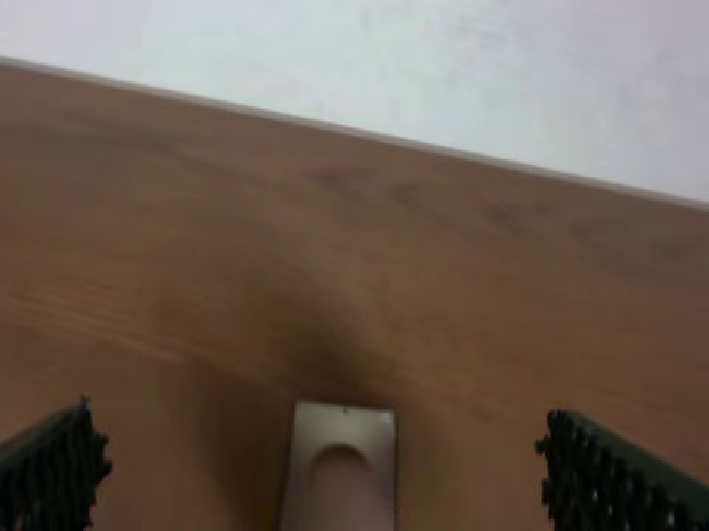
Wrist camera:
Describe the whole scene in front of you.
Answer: A brown wood-grain surface fills most of the view, with a pale whitish area beyond its edge at the top. A silvery, rectangular object with a rounded recess sits at the bottom near the middle. Dark, ridged gripper fingers show at the lower left and lower right.
please estimate depth for the point at 341,465
Answer: 0.332m
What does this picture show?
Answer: It shows a blurry close view of a silvery rectangular object on a brown wooden surface, between two dark, textured gripper fingers.
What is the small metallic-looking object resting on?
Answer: A brown wooden surface
Could you estimate how far the surface at 79,313 is from the camera?
Answer: 0.366m
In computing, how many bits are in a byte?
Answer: Eight bits
Estimate depth: the surface at 327,337.
Answer: 0.396m
